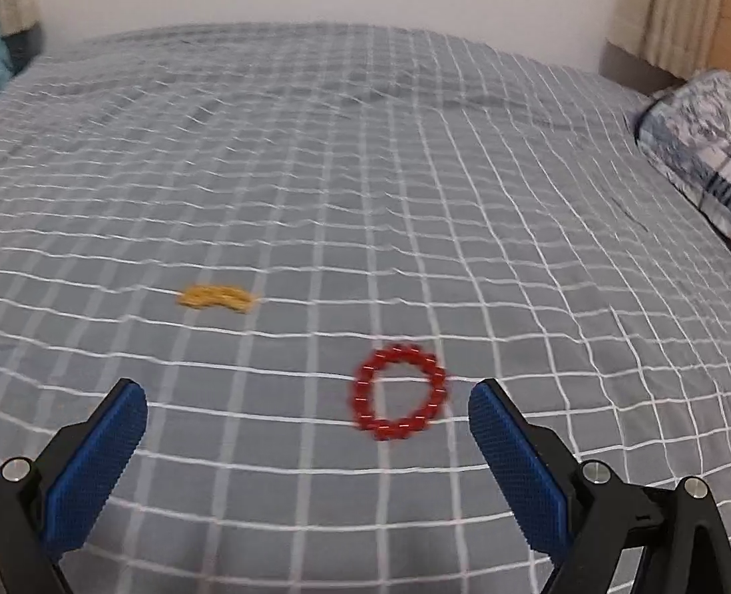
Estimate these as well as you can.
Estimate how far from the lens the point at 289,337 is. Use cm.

About 30.8 cm.

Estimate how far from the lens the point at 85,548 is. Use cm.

About 17.0 cm.

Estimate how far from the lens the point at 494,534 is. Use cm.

About 22.1 cm.

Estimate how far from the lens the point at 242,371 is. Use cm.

About 27.9 cm.

